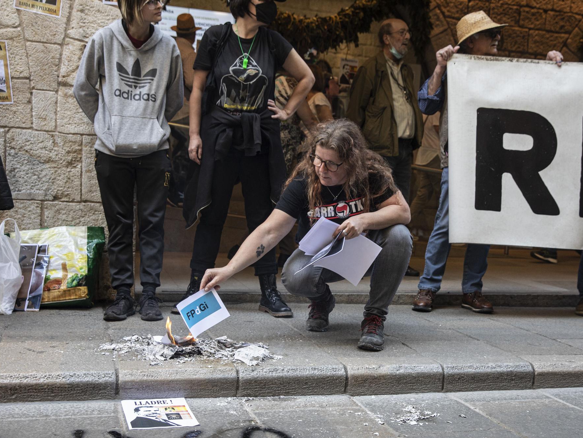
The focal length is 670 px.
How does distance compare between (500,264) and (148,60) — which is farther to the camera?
(500,264)

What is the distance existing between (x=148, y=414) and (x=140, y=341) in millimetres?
737

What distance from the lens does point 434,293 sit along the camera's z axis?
198 inches

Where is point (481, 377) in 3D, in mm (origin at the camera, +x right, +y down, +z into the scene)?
(996, 826, 3489)

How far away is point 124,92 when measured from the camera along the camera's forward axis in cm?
421

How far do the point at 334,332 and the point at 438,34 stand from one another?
4.44 metres

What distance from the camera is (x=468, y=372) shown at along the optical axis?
3.47m

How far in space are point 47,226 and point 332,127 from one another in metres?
2.22

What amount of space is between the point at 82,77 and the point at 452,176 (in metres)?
2.59

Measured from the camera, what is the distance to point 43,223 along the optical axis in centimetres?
458

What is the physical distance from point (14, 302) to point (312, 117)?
270cm

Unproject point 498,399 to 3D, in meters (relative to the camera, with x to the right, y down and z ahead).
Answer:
(1.05, 0.91, 3.39)

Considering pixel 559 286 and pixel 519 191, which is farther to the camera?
pixel 559 286

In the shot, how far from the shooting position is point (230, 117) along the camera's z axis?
14.3 feet

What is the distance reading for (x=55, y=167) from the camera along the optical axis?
4575mm

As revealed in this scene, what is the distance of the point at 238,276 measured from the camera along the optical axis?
572 cm

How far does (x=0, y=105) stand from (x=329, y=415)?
119 inches

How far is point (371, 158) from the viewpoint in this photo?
3.76m

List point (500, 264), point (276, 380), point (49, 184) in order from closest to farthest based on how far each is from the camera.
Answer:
point (276, 380) < point (49, 184) < point (500, 264)

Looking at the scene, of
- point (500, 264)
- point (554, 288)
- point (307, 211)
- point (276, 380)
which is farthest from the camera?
point (500, 264)

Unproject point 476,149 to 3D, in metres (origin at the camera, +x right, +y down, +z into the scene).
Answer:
(1.33, -0.50, 4.80)

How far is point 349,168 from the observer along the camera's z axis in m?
3.53
